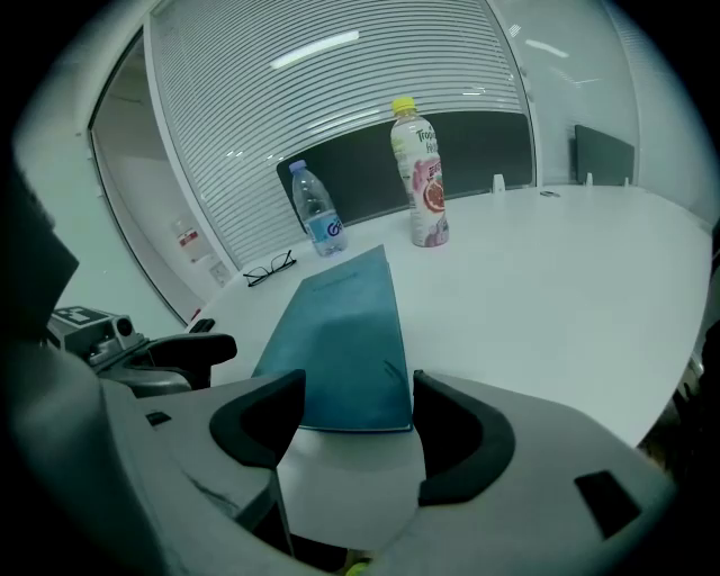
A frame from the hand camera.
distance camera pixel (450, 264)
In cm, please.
20.2
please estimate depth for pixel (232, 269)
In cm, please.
62.0
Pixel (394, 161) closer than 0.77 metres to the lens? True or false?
True.
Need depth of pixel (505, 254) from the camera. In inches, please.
7.1
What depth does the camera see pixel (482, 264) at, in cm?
18.2
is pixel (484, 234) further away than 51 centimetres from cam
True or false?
False.
